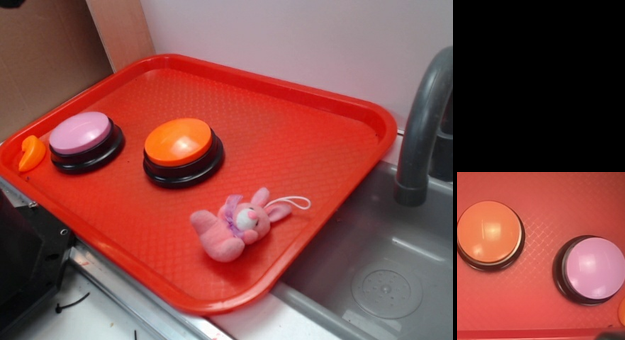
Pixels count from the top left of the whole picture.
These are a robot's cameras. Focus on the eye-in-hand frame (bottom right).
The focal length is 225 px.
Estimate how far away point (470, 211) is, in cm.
25.7
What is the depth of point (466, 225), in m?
0.256
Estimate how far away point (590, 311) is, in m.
0.282
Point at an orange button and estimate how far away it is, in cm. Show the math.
Position in the image: (489, 235)
Opposite edges: (489, 200), (489, 270)
Apparent size = 270 - 200 = 70 px
True size ~ 8.0 cm
Distance from the camera = focal length * true size / apparent size = 225 * 8.0 / 70 = 25.7 cm
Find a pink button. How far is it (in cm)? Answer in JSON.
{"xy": [594, 269], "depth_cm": 25.1}
